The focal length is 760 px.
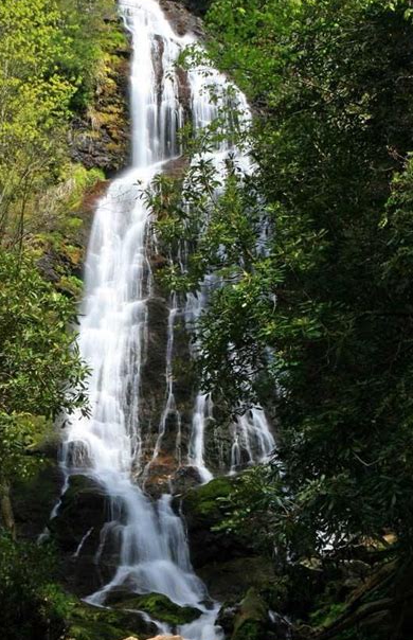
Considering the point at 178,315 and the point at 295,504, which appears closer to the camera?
the point at 295,504

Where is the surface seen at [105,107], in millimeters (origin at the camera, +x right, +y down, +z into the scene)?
(-4714, -9898, 35706)

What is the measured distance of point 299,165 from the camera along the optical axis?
1025 centimetres

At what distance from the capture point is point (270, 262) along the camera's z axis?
916 centimetres

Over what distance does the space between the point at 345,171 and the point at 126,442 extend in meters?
14.6

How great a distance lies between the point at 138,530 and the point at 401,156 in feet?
43.6

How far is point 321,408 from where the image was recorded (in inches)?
319

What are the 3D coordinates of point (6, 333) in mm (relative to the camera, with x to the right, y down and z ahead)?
(-3012, 200, 11533)

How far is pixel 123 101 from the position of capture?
36202 mm

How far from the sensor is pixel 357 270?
28.6 ft

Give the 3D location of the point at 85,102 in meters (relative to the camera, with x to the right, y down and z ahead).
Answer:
(-5.51, -9.90, 34.84)

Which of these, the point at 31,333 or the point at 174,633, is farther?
the point at 174,633

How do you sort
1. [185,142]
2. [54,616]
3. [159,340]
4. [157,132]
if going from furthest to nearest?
[157,132] > [159,340] > [185,142] > [54,616]

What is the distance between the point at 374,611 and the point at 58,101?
15.2 m

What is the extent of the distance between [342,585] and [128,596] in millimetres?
5005

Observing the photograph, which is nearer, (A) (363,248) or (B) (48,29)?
(A) (363,248)

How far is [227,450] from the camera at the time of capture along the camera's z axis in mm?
22341

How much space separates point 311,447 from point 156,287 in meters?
20.1

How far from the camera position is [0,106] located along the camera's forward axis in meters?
20.3

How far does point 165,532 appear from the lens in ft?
62.0

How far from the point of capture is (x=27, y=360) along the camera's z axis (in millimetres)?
11313

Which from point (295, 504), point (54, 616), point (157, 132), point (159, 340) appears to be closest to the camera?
point (295, 504)

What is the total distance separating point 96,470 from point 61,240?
10033 millimetres
